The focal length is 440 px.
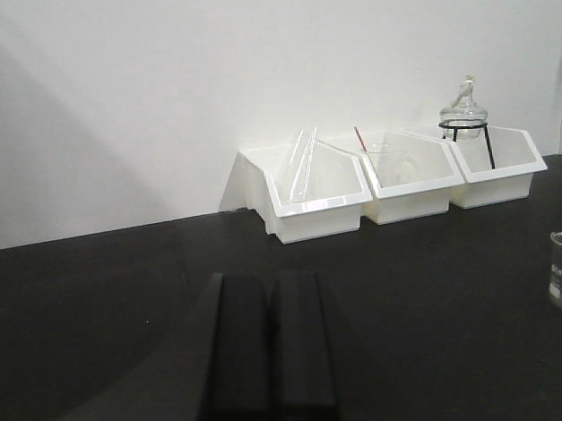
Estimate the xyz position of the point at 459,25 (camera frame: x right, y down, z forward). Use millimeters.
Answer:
(352, -366, 876)

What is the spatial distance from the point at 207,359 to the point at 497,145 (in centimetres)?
85.7

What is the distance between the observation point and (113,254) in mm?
678

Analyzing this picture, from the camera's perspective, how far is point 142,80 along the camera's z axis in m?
0.729

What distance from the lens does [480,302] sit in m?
0.482

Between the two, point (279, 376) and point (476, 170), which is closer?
point (279, 376)

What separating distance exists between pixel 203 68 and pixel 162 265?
1.143ft

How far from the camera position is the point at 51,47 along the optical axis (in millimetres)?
675

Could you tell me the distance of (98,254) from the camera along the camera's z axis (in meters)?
0.683

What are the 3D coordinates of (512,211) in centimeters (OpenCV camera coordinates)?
(36.5, 0.1, 71.7)

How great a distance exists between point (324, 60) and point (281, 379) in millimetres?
801

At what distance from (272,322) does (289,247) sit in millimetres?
558

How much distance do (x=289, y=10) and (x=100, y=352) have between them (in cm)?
62.0

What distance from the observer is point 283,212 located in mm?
627

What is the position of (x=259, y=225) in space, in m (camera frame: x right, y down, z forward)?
(-0.036, 0.025, 0.746)

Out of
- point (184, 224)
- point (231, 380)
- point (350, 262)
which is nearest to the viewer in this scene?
point (231, 380)

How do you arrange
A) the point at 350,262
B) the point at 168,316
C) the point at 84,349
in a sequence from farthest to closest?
the point at 350,262 > the point at 168,316 > the point at 84,349

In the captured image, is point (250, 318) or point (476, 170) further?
point (476, 170)

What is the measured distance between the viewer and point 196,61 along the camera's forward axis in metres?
0.746

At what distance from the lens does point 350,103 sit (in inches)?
33.68

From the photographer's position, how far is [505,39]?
0.917 metres

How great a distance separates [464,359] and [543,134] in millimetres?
816

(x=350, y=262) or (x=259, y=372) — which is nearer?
(x=259, y=372)
